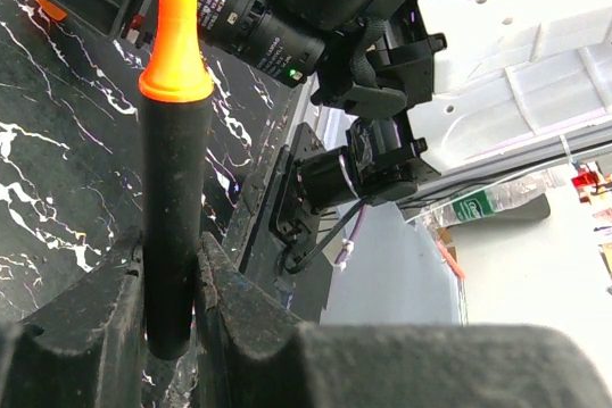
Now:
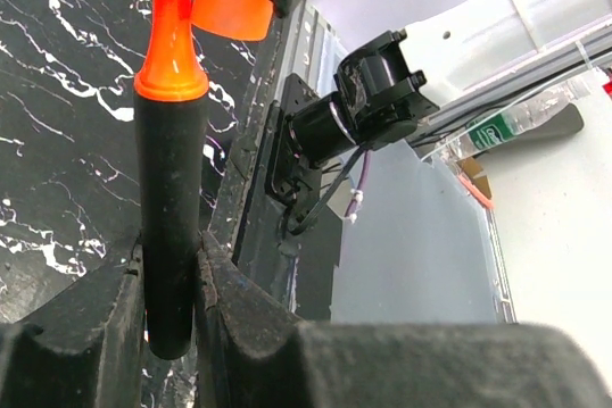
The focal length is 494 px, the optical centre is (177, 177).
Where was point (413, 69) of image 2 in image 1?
[417, 136]
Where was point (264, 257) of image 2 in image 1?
[262, 289]
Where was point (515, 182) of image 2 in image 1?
[482, 258]
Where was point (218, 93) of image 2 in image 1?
[239, 130]
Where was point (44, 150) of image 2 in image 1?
[87, 158]
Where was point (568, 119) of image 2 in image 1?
[539, 206]
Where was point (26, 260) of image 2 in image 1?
[60, 257]
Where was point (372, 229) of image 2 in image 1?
[357, 279]
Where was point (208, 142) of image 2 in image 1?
[224, 174]
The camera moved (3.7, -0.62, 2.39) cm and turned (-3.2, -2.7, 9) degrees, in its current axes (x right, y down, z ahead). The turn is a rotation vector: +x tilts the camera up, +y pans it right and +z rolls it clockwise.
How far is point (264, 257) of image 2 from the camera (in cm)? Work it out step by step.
In image 1: (262, 289)
Lens distortion: small
Without the rotation = (262, 289) rotated by (3.2, 2.7, -9) degrees = (299, 245)
Shift in x = 299 - 264 = 35 px
Pixels from centre = 299 - 177 = 122 px
Depth = (focal length · move right - pixels from centre · move ahead) / shift = (494 · 3.7 - 122 · 2.39) / 35 = (1827.8 - 291.58) / 35 = 1536.22 / 35 = 43.9 cm
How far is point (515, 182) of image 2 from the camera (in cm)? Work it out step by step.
In image 1: (482, 258)
Lens distortion: small
Without the rotation = (482, 258) rotated by (3.2, 2.7, -9) degrees = (521, 180)
Shift in x = 521 - 515 = 6 px, too small to triangulate
Depth by eye ≈ 262.1 cm
